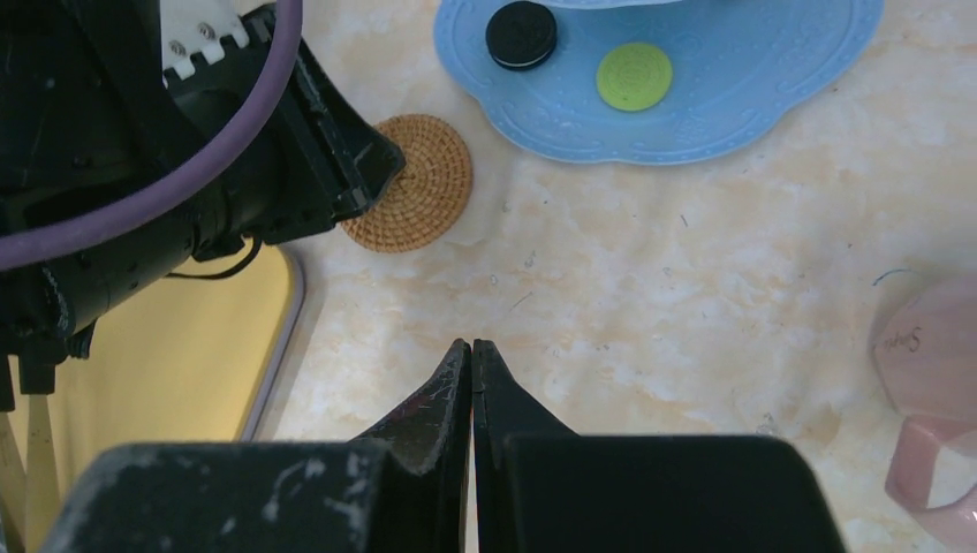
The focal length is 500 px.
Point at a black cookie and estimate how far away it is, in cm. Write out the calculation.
Location: (520, 33)
Edge pixels: (486, 35), (555, 35)
Span in the image = 555 − 486 = 69 px
Actual span ≈ 4.6 cm
Distance from the camera = focal length × actual span ÷ span in the image = 500 × 4.6 ÷ 69 = 33.3 cm
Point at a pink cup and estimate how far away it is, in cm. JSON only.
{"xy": [924, 346], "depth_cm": 19.2}
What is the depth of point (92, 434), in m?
0.352
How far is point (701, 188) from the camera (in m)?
0.286
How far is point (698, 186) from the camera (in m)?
0.287
